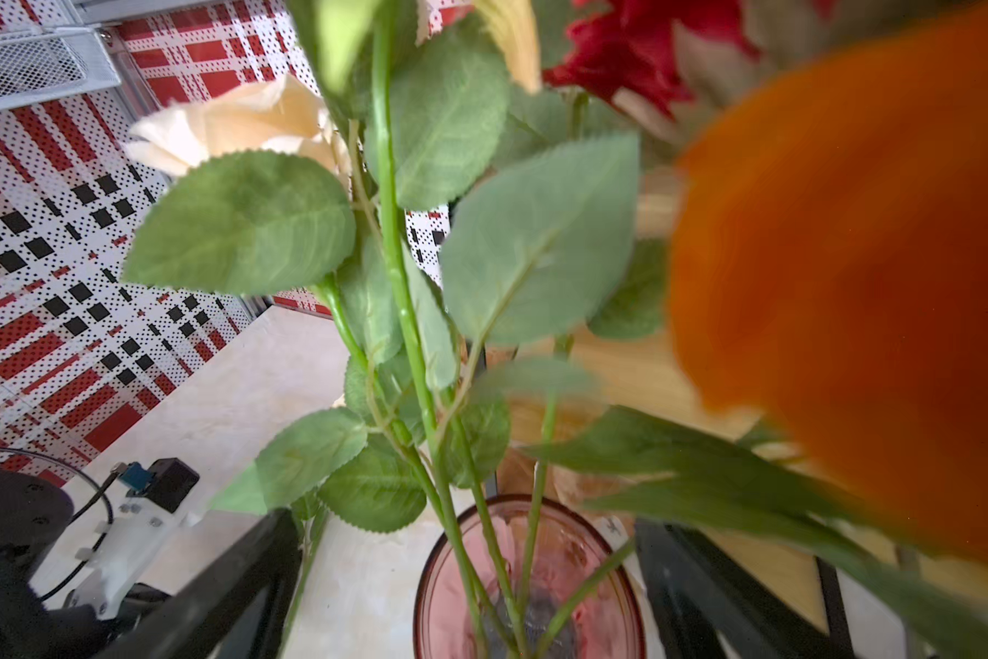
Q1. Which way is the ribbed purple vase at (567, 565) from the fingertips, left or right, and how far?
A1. Right by 2.0 in

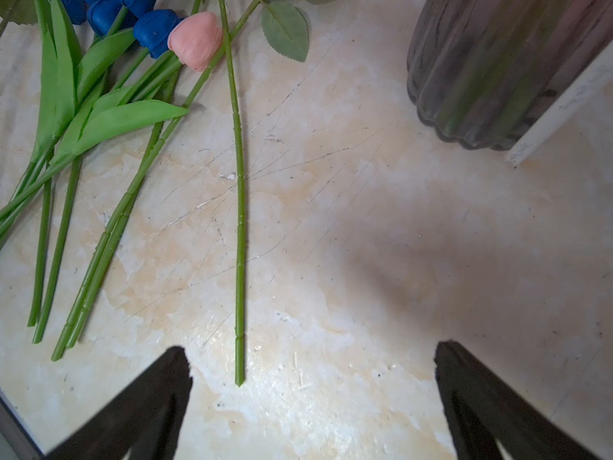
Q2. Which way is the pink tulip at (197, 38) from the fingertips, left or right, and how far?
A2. Left by 3.7 in

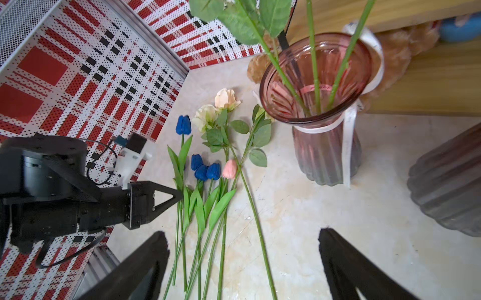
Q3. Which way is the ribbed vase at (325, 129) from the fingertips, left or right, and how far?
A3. Right by 3.5 in

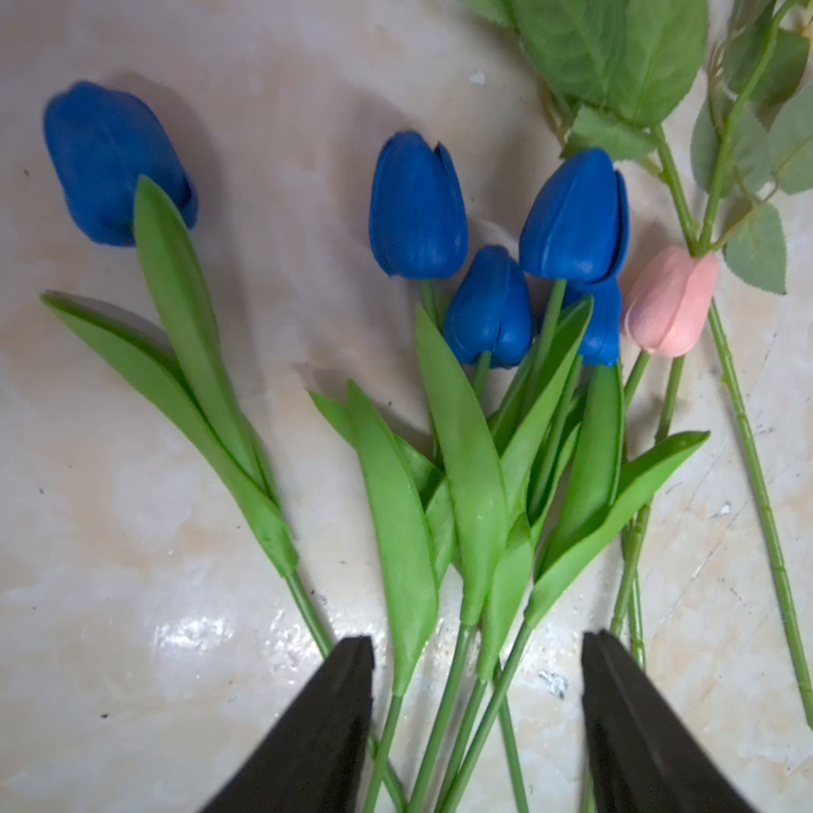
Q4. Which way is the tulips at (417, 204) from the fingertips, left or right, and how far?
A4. Left by 0.7 in

